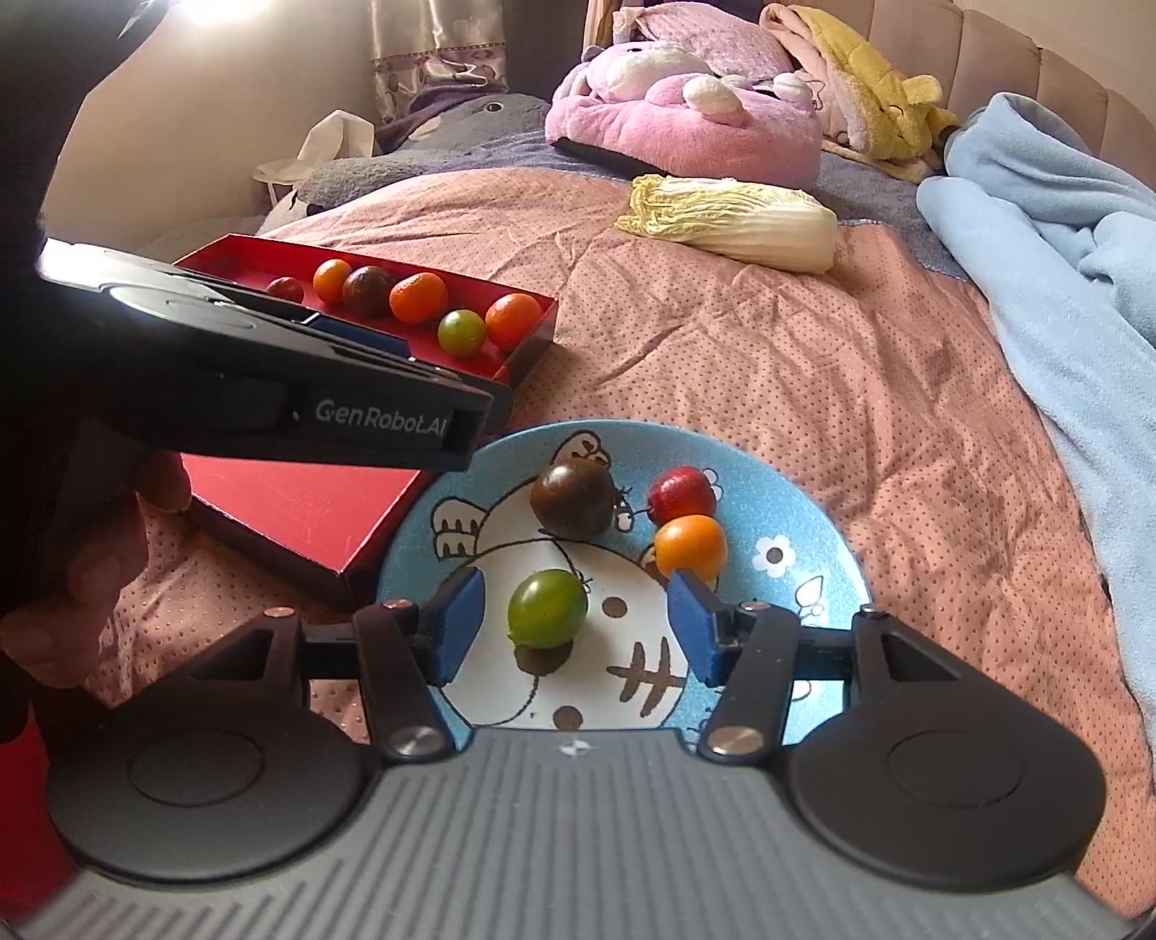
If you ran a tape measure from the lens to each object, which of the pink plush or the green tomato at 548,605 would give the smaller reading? the green tomato
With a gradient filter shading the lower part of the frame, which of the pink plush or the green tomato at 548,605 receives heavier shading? the green tomato
